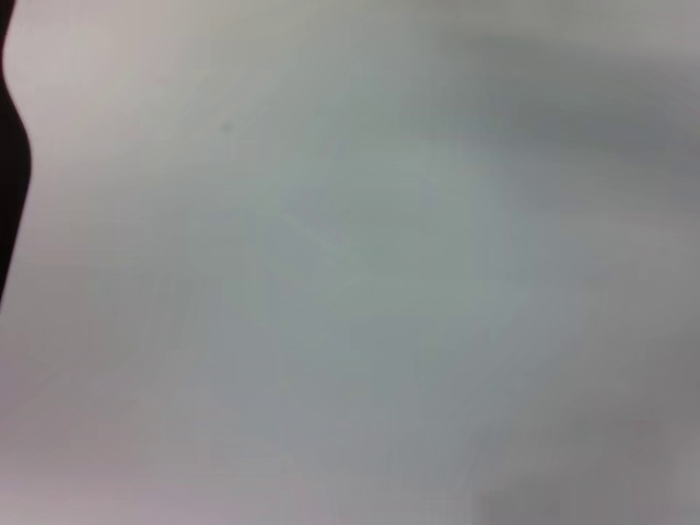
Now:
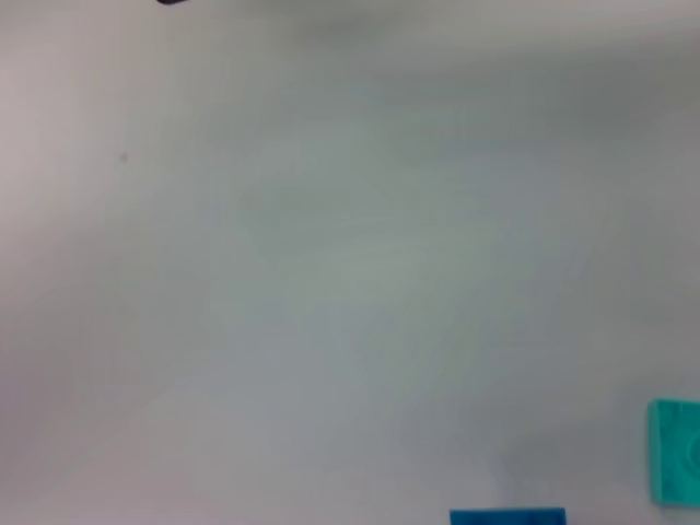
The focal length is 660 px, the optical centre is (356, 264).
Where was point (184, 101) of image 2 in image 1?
[303, 85]
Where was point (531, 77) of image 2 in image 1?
[672, 151]
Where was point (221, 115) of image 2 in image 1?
[339, 110]
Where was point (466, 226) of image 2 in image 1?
[575, 294]
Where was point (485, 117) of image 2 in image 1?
[616, 182]
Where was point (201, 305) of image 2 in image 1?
[280, 308]
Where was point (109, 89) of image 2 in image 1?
[227, 52]
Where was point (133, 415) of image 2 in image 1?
[188, 407]
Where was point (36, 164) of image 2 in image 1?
[135, 114]
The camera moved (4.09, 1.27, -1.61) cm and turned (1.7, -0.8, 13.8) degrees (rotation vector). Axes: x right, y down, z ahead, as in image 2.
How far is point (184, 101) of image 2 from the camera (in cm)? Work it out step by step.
Match in image 1: (303, 85)
Lens distortion: small
With the camera's turn undone = (303, 85) rotated by (-1.7, 0.8, -13.8) degrees = (274, 122)
Parallax in x = 274 − 184 = 90 px
Pixels from centre = 274 − 356 = -82 px
Depth = (focal length × move right − pixels from centre × move ahead) / parallax = (660 × 4.09 − (-82) × (-1.61)) / 90 = (2699.4 − 132.02) / 90 = 2567.38 / 90 = 28.5 cm
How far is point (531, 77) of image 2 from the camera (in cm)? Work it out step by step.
Match in image 1: (672, 151)
Lens distortion: small
With the camera's turn undone = (672, 151) rotated by (-1.7, 0.8, -13.8) degrees = (647, 97)
Parallax in x = 647 − 531 = 116 px
Pixels from centre = 647 − 356 = 291 px
Depth = (focal length × move right − pixels from centre × move ahead) / parallax = (660 × 4.09 − 291 × (-1.61)) / 116 = (2699.4 − (-468.51)) / 116 = 3167.91 / 116 = 27.3 cm
